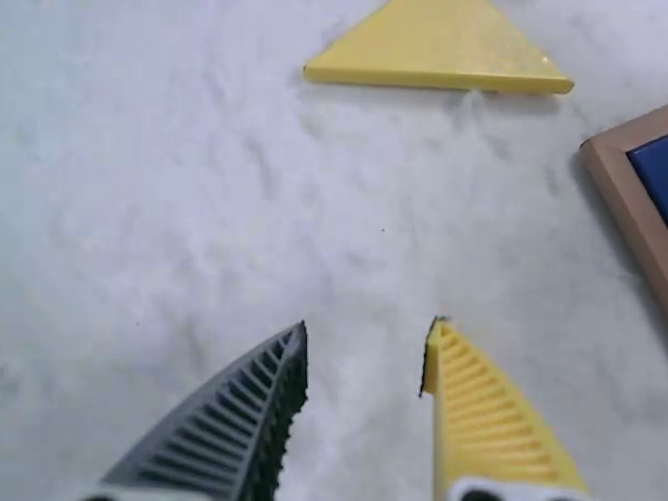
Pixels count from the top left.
**Could you estimate how far the yellow triangle near (438,48) is from the camera? Tell me briefly.**
Maybe 15.7 cm.

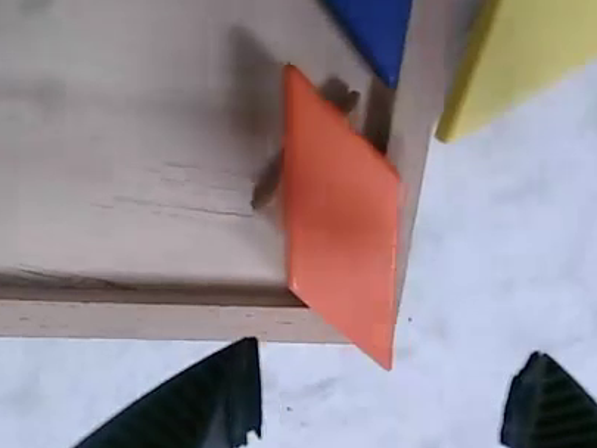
**Could you estimate how far the point at (123,187) is from the camera? Tell me briefly.**
Maybe 15.8 cm.

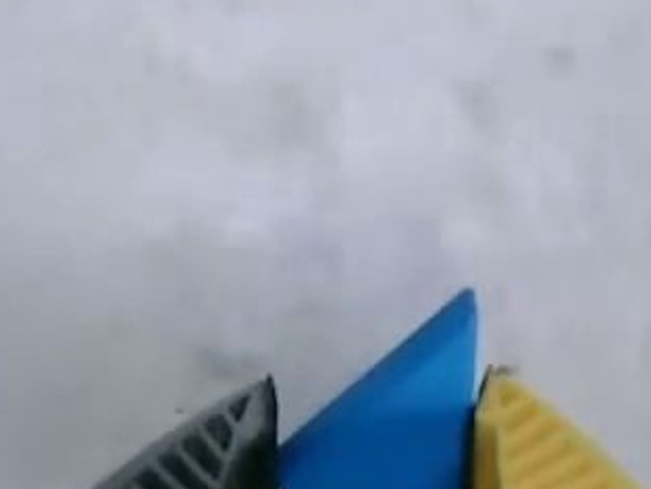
**Could you estimate how far the point at (327,123) is from the camera? Tell me briefly.**
Maybe 12.2 cm.

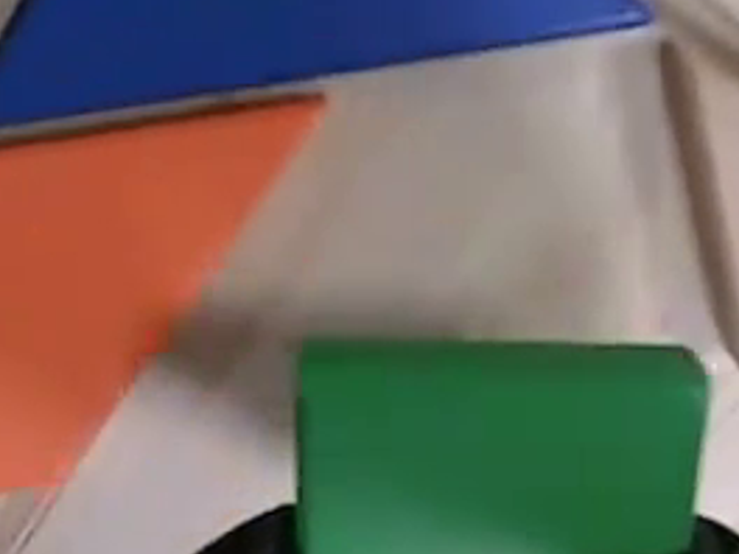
**Could you estimate how far the green square near (499,524) is from the camera? Tell me briefly.**
Maybe 11.6 cm.

